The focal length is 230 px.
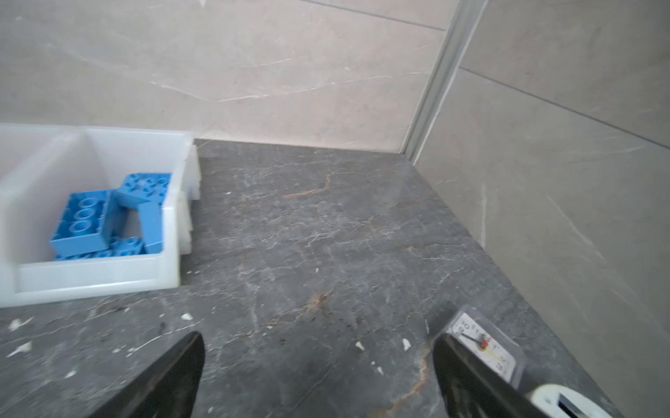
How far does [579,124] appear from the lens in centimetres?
28.9

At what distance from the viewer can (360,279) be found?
27.3 centimetres

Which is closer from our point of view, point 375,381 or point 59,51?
point 375,381

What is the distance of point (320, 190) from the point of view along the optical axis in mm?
390

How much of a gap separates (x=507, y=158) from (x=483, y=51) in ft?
0.59

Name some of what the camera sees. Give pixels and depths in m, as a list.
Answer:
- small clock (485,347): 0.214 m
- blue legos (87,217): 0.212 m

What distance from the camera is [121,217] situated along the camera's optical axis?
0.26 m

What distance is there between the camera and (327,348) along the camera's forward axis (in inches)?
8.41

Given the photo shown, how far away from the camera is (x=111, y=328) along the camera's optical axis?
198 millimetres

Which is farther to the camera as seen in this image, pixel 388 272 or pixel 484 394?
pixel 388 272

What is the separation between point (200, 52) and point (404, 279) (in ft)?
1.50

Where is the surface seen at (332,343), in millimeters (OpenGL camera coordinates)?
(9, -117, -217)

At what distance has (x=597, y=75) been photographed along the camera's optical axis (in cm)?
27.4

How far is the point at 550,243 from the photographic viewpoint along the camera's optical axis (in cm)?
31.4

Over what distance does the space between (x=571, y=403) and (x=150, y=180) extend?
0.45 metres

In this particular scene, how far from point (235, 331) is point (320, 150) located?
1.210 feet

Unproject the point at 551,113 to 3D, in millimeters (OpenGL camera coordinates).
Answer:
(307, 120, -313)

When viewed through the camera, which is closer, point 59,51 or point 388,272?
point 388,272
